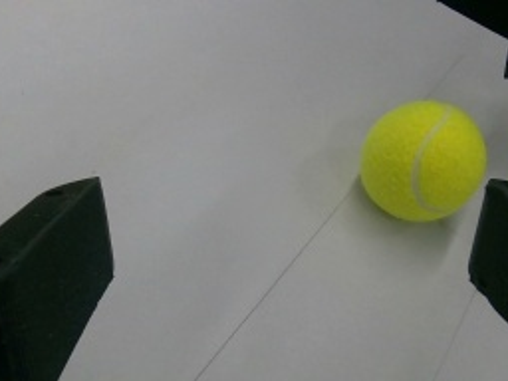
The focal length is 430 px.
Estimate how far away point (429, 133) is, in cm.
21.6
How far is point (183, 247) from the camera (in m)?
0.224
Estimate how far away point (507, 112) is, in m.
0.348
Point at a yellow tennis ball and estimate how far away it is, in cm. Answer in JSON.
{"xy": [423, 163], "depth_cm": 21.5}
